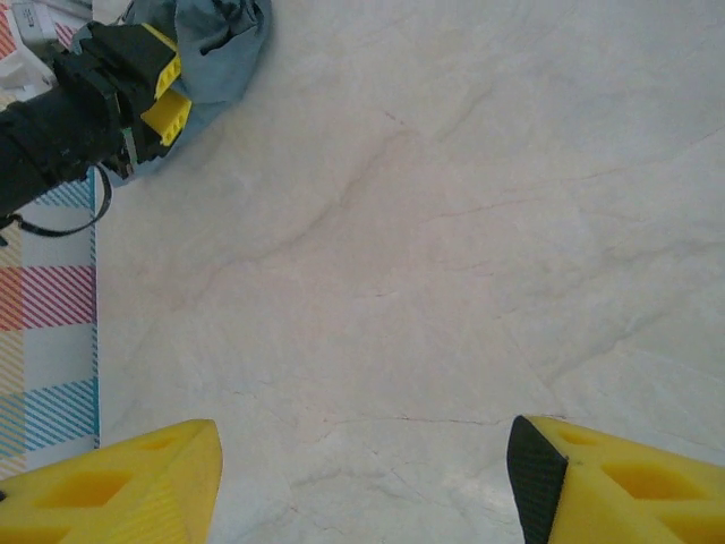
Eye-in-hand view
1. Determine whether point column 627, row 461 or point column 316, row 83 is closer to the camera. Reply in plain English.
Point column 627, row 461 is closest.
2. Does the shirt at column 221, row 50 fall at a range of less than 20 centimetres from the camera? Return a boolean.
false
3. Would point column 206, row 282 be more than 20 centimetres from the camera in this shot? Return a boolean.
true
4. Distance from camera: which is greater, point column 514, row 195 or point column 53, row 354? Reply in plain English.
I'd go with point column 53, row 354.
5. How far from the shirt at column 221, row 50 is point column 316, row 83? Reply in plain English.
Straight line: 8.6 centimetres.
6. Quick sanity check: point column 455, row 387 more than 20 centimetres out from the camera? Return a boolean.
true
